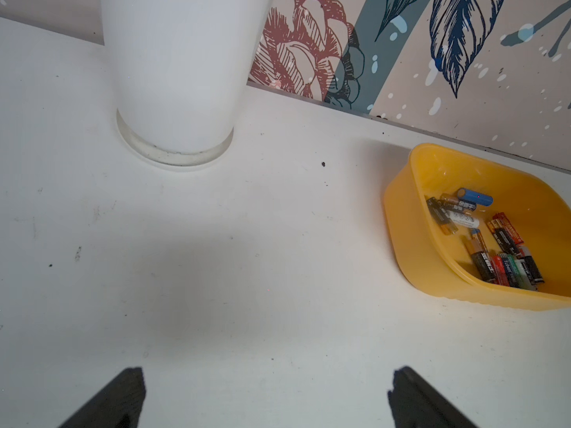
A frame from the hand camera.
Find the distance between the blue battery @ (467, 195) and the camera.

The blue battery @ (467, 195) sits about 0.348 metres away.

Compute the lateral displacement of the blue battery @ (467, 195) from the center of the fingertips.

Best guess: 0.262 metres to the right.

